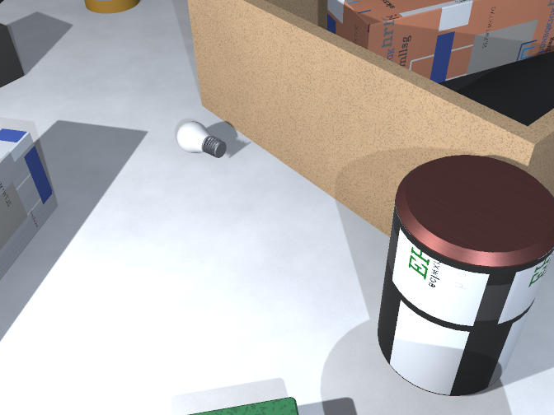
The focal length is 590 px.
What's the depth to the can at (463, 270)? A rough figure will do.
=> around 243 millimeters
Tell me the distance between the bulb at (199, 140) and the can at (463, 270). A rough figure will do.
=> around 268 millimeters
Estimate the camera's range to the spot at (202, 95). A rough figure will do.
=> around 519 millimeters
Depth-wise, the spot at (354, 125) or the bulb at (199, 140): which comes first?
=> the spot at (354, 125)
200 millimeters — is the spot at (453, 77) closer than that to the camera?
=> nope
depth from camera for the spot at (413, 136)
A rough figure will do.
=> around 336 millimeters
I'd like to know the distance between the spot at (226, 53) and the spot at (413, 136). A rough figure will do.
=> around 185 millimeters
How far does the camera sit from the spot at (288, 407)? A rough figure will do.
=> around 284 millimeters
